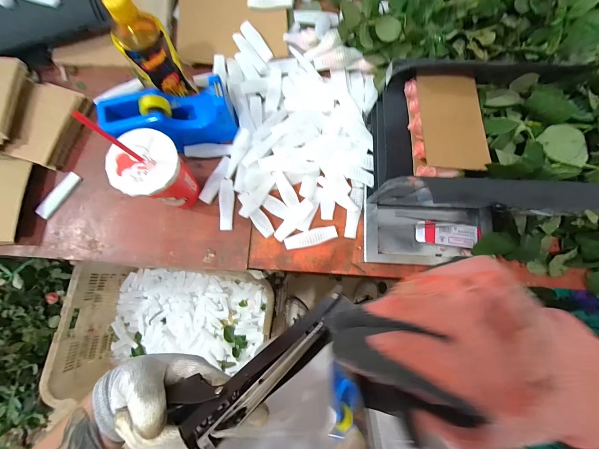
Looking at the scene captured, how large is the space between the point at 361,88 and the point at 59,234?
23.53 inches

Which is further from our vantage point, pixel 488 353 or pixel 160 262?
pixel 160 262

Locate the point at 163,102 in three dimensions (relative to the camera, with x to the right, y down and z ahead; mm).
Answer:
(-215, -193, 423)

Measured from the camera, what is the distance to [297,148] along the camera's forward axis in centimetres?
48.2

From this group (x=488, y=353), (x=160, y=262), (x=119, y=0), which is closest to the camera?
(x=488, y=353)

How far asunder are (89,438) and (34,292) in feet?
4.429

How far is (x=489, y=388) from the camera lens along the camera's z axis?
4.11 inches

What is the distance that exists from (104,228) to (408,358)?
54.3 centimetres

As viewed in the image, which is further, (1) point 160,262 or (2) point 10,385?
(2) point 10,385

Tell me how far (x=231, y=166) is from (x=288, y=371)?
1.205 ft

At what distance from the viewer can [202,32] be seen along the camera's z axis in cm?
52.7

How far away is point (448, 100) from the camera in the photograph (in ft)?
1.109

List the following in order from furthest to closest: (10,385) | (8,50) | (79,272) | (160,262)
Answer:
(10,385)
(79,272)
(8,50)
(160,262)

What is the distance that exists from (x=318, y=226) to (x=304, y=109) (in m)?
0.220

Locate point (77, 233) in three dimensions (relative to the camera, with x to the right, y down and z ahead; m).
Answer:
(-0.392, 0.016, 0.473)

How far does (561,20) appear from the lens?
1.395 feet

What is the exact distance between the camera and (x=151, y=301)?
111.7 centimetres

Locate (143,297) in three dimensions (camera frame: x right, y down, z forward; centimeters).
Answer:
(-65.5, 30.5, 112.9)

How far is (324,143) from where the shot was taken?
0.479 meters

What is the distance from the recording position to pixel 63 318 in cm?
88.6

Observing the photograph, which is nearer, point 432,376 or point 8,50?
point 432,376

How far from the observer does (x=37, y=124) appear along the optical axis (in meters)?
0.485

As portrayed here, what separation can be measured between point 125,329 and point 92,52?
3.341 ft
